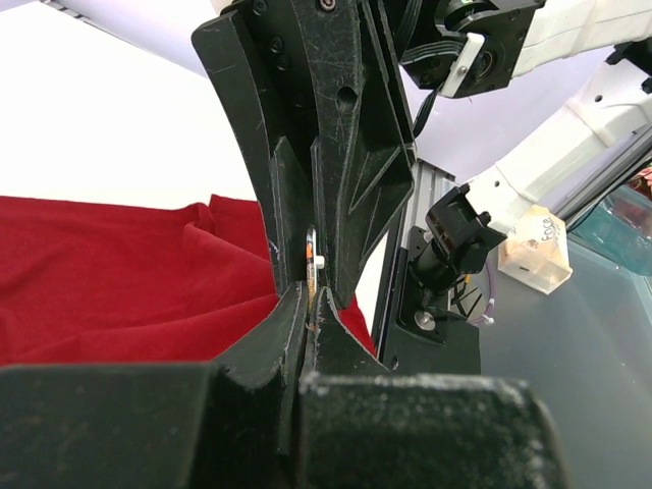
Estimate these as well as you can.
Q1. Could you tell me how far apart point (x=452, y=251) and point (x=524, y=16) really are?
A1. It comes to 27.3 cm.

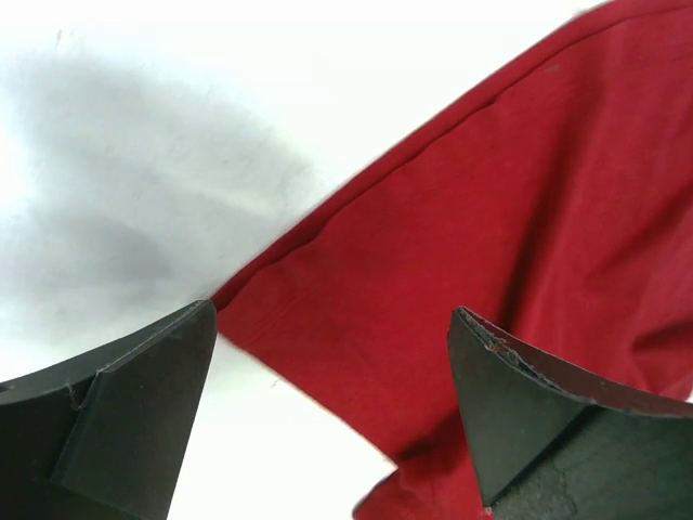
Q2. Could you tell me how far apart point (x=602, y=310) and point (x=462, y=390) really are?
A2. It comes to 22.6 cm.

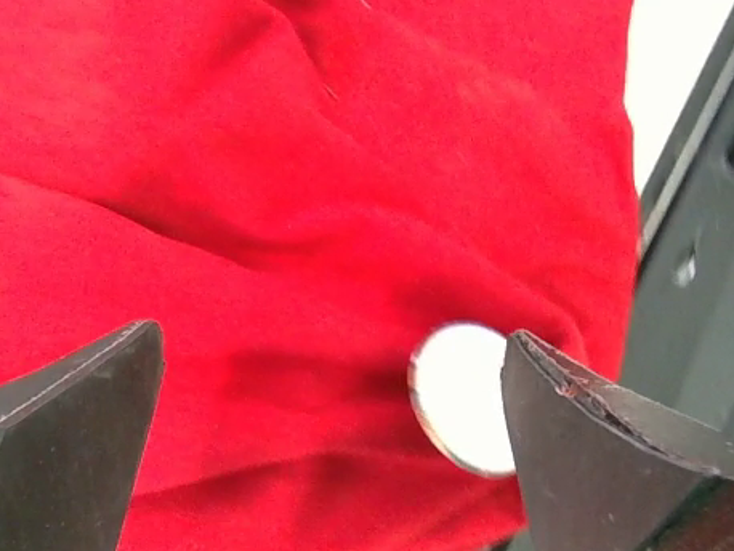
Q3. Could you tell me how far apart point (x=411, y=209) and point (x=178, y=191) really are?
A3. It comes to 9.8 cm.

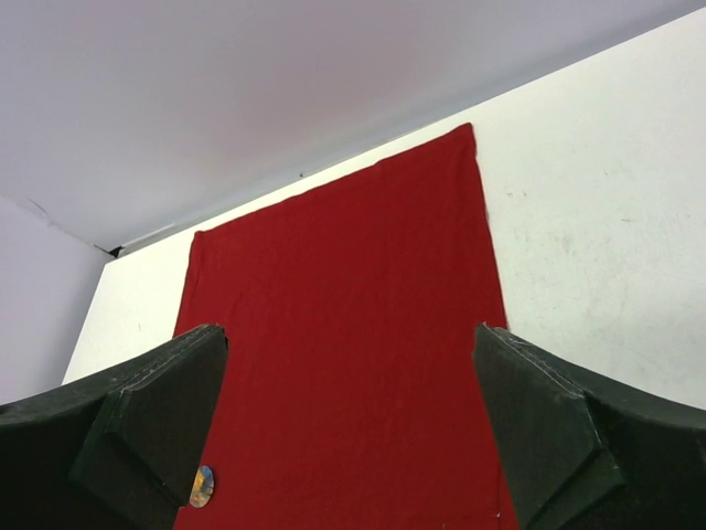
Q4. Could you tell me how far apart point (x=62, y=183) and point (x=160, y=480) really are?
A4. It comes to 85.4 cm.

